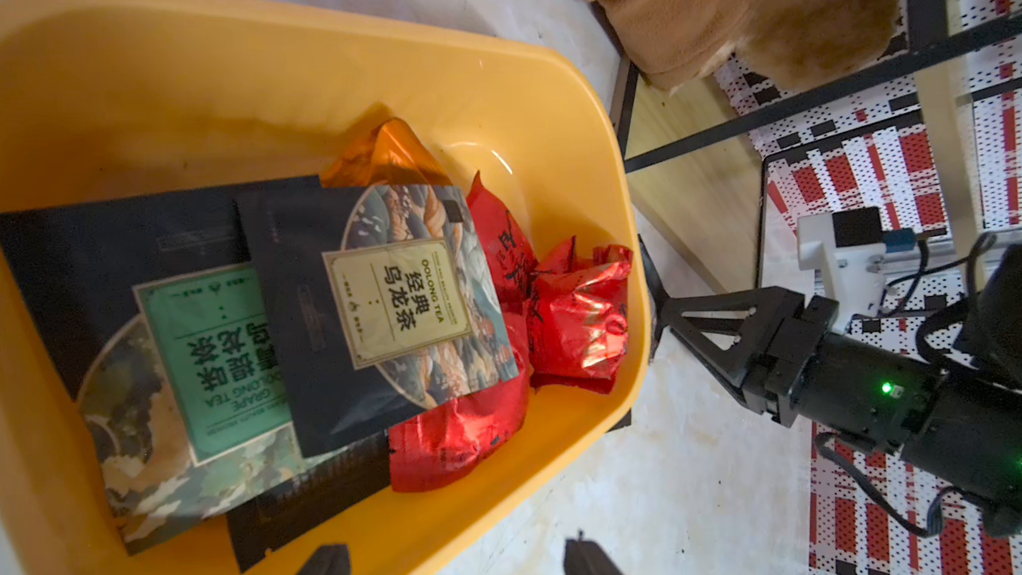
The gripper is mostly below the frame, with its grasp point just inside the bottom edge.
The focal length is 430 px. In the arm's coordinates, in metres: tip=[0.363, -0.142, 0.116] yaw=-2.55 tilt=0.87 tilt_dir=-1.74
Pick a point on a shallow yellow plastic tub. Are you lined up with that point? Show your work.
Shallow yellow plastic tub: pixel (40, 80)
Where the gripper would land if lowered straight down: (319, 492)
Offset right in the picture ≈ -0.081 m
Offset up in the picture ≈ 0.105 m
Picture right, in the arm's axes = (cos(yaw), sin(yaw)) = (cos(-2.55), sin(-2.55)) = (-0.830, -0.558)
Picture up, in the arm's axes = (-sin(yaw), cos(yaw)) = (0.558, -0.830)
Move = offset right × picture right + offset up × picture up = -0.081 × (-0.830, -0.558) + 0.105 × (0.558, -0.830) = (0.126, -0.042) m
New position = tip + move = (0.363, -0.142) + (0.126, -0.042) = (0.489, -0.184) m
Length of the move = √(0.126² + (-0.042)²) = 0.133 m
Lined up (within 0.02 m)? 0.133 ≥ 0.02, so no
